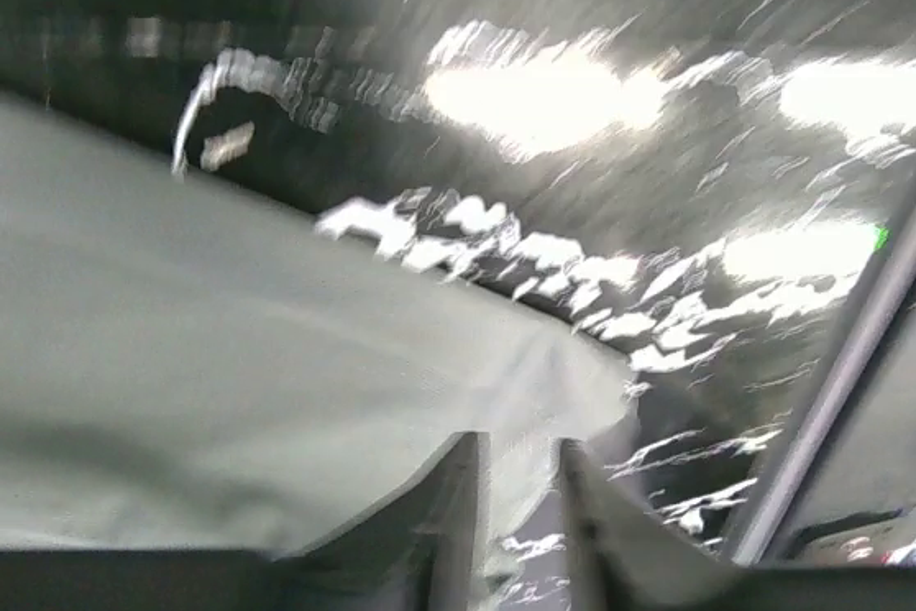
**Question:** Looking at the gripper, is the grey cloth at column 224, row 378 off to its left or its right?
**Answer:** left

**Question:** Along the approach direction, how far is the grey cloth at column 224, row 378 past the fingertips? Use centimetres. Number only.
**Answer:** 3.4

